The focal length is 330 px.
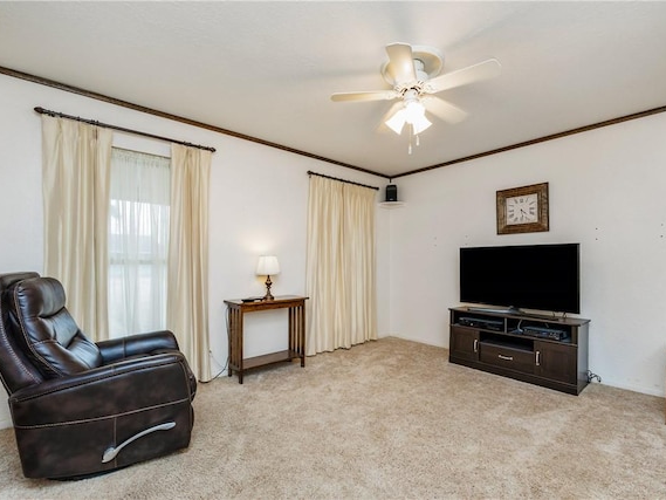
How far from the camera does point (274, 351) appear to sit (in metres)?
3.86

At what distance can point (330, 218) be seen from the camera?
4.45 meters

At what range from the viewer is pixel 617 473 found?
1.93 m

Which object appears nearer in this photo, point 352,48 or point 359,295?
point 352,48

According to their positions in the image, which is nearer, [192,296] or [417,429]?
[417,429]

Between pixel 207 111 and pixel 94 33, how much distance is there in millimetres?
1119

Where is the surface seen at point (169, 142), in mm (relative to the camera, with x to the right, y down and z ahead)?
(-1544, -1013, 3107)

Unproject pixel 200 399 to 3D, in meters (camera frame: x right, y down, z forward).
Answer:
(-1.12, 1.26, 2.79)

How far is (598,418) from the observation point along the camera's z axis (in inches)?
102

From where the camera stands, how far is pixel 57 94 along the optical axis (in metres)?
2.56

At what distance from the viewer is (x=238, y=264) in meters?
3.60

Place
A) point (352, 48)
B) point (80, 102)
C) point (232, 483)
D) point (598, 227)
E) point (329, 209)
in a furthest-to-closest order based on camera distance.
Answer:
point (329, 209) > point (598, 227) > point (80, 102) > point (352, 48) > point (232, 483)

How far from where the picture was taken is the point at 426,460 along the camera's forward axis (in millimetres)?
2018

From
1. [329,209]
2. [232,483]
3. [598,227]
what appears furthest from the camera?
[329,209]

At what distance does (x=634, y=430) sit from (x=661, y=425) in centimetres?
25

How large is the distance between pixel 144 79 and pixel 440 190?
367cm

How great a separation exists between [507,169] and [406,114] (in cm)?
234

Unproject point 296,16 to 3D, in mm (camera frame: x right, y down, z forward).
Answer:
(-204, -1294, 1855)

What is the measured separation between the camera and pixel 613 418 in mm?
2586

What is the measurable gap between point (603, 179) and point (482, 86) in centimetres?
175

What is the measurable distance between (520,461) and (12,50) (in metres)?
4.12

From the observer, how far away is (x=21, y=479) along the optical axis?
1.77m

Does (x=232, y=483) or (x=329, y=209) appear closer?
(x=232, y=483)
